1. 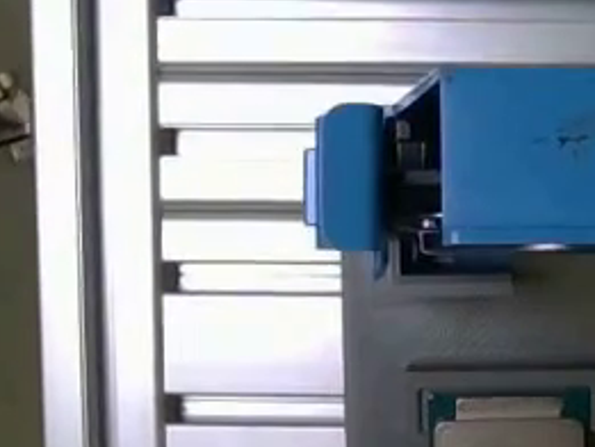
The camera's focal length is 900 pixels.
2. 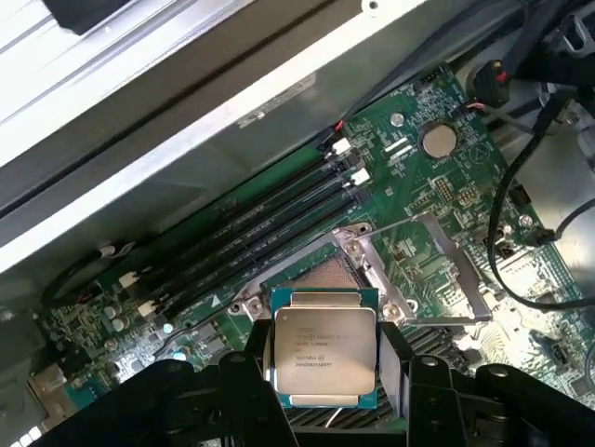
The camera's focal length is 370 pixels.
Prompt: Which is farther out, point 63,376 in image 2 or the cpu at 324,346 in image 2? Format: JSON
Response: {"answer": "point 63,376 in image 2"}

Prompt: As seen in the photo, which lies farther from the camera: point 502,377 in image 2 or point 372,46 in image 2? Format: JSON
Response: {"answer": "point 372,46 in image 2"}

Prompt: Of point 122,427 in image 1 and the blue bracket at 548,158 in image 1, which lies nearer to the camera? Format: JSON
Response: {"answer": "blue bracket at 548,158 in image 1"}

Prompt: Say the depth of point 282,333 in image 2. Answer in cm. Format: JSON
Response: {"answer_cm": 13.8}

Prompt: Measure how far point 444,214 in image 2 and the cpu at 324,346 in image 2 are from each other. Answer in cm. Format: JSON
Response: {"answer_cm": 13.4}

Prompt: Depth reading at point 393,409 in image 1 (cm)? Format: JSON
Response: {"answer_cm": 25.1}

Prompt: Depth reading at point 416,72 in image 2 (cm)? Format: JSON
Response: {"answer_cm": 22.0}

